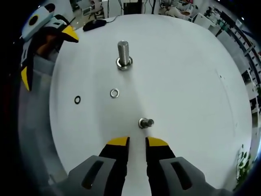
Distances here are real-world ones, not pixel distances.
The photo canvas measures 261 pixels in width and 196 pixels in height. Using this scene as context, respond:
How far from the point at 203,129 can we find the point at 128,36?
33.9cm

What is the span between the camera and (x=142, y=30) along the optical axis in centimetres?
23.8

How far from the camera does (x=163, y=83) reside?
0.177m

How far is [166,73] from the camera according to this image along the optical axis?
18.5cm

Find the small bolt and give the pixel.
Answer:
(145, 122)

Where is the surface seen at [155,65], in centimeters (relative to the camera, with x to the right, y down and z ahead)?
(5.2, -8.1, 19.0)

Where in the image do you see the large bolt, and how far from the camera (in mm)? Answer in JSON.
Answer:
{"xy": [123, 54], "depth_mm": 140}

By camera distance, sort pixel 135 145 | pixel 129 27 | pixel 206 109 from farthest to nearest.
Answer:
pixel 129 27
pixel 206 109
pixel 135 145

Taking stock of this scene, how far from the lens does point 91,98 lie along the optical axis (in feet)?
0.540

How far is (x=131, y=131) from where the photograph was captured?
0.487 ft

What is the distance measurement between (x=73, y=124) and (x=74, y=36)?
174 mm

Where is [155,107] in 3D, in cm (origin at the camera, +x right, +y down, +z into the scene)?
(4.2, 1.5, 16.2)

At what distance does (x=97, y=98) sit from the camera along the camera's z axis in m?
0.165

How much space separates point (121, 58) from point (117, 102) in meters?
0.087

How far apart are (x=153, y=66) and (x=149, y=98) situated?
0.079 meters

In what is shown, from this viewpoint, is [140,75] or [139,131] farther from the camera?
[140,75]

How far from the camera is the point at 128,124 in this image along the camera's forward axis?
15.2cm

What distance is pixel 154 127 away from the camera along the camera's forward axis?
15.1 cm

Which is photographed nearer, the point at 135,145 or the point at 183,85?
the point at 135,145
